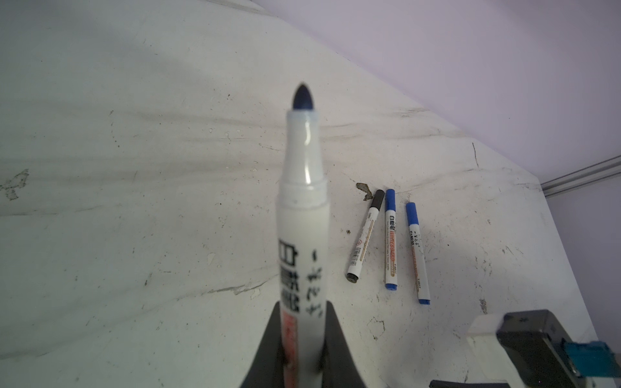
- depth of the spot at pixel [437, 15]
(Unit: centimeters) Return JSON.
- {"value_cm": 36.8}
- Is the spot at pixel [53, 190] less than 50 cm from the camera? Return JSON.
- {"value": true}
- Relative to the camera, is the spot at pixel [103, 122] nearer than the spot at pixel [489, 20]? Return JSON.
- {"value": true}
- is the spot at pixel [166, 376] more distant from the lens than the spot at pixel [531, 58]
Return JSON.
- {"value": false}
- Estimate how far the spot at pixel [437, 15] lies from the spot at pixel [103, 122] in the physical scene. (Unit: centimeters) Return JSON.
- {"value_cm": 50.1}
